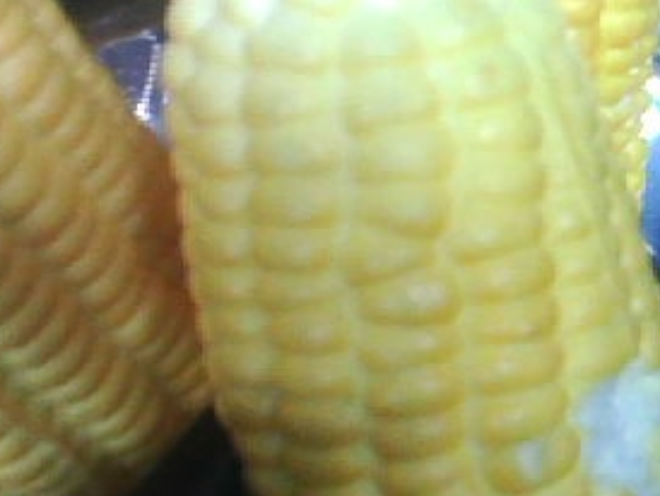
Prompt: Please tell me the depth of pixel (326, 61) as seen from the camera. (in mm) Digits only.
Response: 88

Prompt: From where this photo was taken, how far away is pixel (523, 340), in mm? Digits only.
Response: 91

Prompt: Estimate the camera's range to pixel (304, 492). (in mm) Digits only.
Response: 99

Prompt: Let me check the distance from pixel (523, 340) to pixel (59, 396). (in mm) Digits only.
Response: 52

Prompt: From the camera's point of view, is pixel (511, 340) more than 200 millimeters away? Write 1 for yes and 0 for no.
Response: 0

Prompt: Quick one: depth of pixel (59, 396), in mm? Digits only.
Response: 122

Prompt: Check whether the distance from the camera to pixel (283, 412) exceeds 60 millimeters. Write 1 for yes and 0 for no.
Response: 1

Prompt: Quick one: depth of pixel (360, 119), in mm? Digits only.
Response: 88

